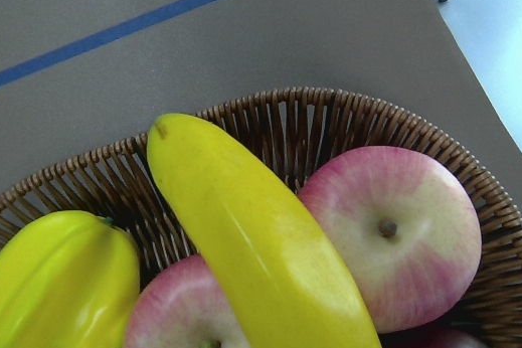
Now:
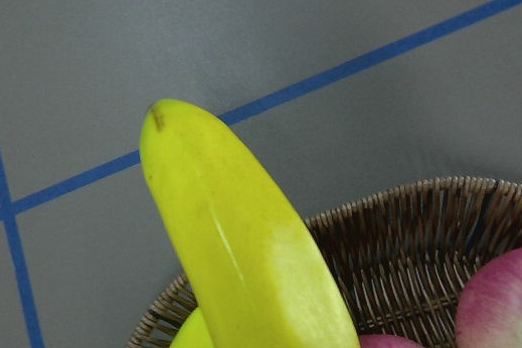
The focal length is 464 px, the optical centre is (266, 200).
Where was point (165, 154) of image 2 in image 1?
moved
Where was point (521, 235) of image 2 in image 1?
hidden
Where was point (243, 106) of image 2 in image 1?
[93, 33]
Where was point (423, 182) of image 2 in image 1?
[262, 93]
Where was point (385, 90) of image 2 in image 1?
[242, 16]
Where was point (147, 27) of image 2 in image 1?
out of view
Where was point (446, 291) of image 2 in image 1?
hidden
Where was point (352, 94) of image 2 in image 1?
[208, 21]
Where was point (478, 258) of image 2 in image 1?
hidden
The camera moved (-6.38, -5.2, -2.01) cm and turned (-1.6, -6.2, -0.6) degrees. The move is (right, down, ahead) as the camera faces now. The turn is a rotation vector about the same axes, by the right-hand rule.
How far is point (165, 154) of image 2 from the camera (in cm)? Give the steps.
Match in image 1: it moved, so can't triangulate
Estimated depth: about 16.6 cm
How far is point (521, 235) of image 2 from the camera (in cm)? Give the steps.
Match in image 1: hidden, so can't triangulate
Estimated depth: about 26.1 cm
